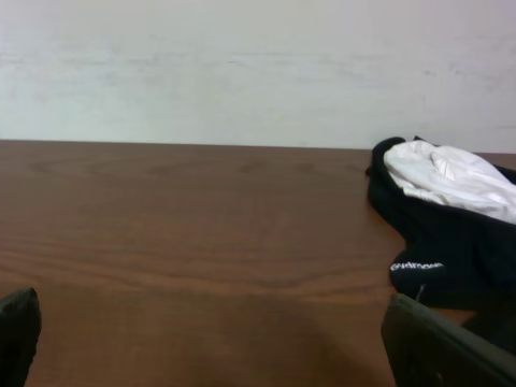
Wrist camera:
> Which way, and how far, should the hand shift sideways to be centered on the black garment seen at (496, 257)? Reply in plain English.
Measured left/right from the fingertips, the black garment seen at (496, 257) sits 25.8 centimeters right.
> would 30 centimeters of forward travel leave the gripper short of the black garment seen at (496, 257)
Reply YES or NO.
NO.
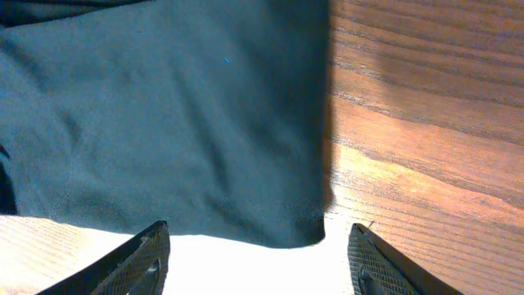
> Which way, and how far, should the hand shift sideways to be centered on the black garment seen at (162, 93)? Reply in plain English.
Measured left/right from the fingertips, the black garment seen at (162, 93) sits 6.2 centimeters left.
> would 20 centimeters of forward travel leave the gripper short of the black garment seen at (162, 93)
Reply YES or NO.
NO.
